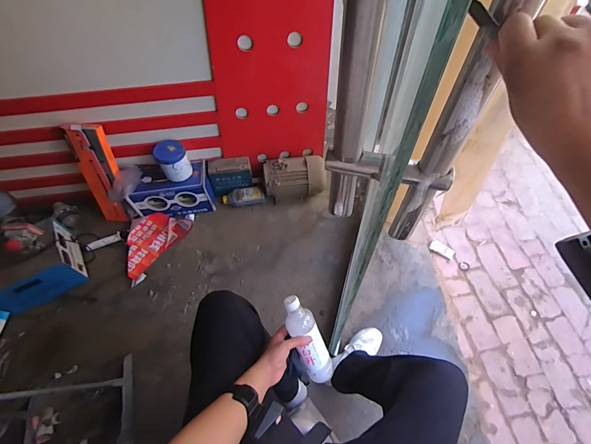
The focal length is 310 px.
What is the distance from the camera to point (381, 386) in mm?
741

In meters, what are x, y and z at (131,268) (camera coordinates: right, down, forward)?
(-0.680, 0.195, 1.341)

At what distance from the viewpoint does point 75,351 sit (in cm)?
116.1

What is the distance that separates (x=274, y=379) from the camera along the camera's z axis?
614mm

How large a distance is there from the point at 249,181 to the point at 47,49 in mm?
914

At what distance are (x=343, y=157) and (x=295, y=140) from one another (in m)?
1.08

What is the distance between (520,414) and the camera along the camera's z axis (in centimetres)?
116.1

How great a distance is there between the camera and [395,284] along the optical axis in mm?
1299

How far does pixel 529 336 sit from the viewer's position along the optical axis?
1.32 m

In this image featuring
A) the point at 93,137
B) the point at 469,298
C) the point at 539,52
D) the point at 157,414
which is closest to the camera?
the point at 539,52

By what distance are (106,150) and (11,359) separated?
32.20 inches

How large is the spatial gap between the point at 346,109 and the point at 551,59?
21.5cm

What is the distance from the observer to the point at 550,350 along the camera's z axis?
1.30m

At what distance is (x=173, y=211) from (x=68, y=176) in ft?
1.68

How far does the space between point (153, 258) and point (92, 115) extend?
59.0cm

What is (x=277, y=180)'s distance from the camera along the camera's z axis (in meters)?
1.42

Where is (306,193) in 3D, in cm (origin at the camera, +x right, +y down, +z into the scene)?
(5.6, -13.2, 147.5)

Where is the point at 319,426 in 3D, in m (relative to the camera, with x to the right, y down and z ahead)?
(0.051, 0.428, 0.638)

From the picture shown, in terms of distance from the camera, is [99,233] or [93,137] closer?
[93,137]

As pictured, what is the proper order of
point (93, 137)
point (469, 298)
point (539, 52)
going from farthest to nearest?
point (469, 298) → point (93, 137) → point (539, 52)

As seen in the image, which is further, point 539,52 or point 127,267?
point 127,267

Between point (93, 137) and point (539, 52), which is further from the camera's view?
point (93, 137)

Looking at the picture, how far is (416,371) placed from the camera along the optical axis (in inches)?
26.83
